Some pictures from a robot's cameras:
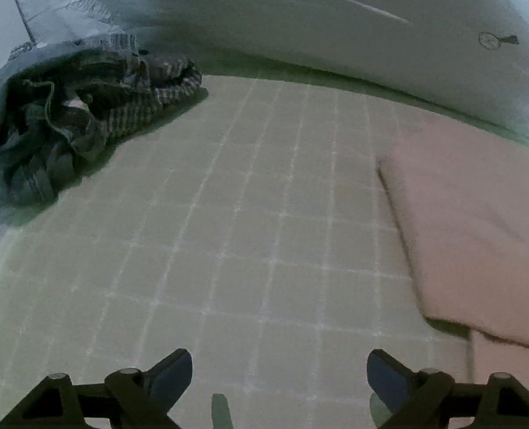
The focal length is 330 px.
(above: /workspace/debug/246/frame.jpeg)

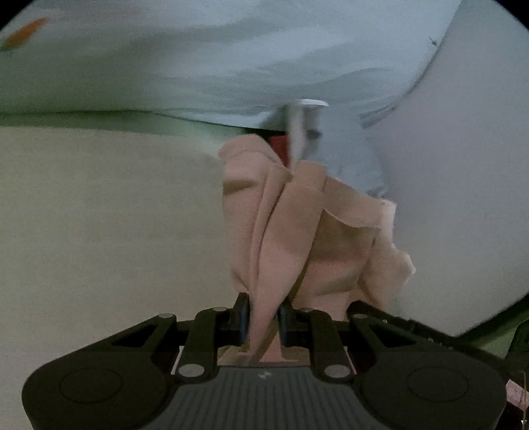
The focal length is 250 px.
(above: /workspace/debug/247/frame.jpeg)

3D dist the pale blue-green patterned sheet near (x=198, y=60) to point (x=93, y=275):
31.3 centimeters.
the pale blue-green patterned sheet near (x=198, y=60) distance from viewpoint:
27.4 centimeters.
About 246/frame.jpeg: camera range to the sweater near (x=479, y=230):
25.7 centimeters.
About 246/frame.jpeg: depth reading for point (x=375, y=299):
21.5 centimeters.
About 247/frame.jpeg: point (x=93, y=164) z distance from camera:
25.7 centimeters.
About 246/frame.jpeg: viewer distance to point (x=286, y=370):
18.3 centimeters.
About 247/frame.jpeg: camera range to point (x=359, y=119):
53.9 centimeters.
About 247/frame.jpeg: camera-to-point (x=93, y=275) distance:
19.6 centimeters.
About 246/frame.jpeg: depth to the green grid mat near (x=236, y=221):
26.8 centimeters.
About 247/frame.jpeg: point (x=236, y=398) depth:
4.8 centimeters.
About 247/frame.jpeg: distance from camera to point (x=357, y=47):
33.6 centimeters.
